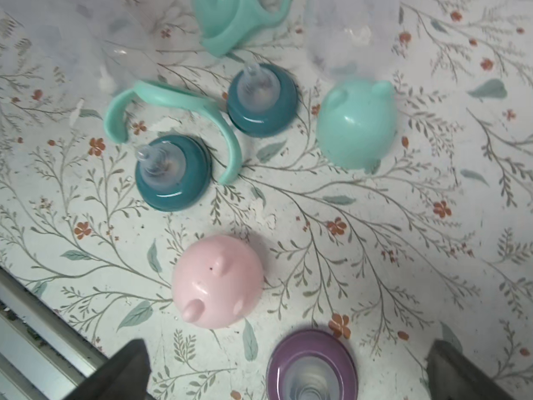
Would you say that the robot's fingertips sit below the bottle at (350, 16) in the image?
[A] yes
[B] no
[A]
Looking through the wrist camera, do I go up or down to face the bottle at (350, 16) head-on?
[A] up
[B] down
[A]
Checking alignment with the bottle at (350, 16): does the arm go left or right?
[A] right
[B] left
[A]
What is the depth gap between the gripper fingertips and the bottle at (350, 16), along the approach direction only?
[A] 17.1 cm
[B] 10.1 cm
[A]
